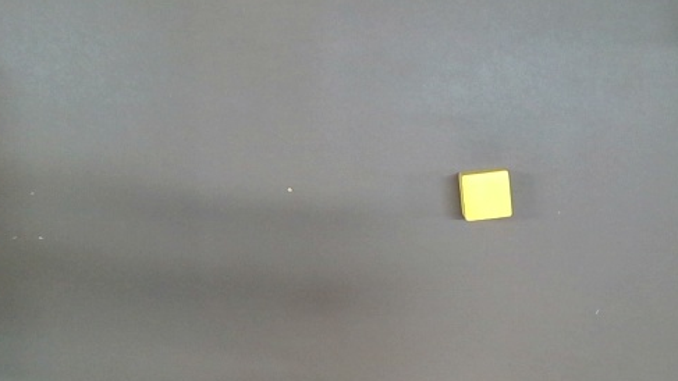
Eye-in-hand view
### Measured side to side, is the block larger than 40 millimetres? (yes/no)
yes

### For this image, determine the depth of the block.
570 millimetres

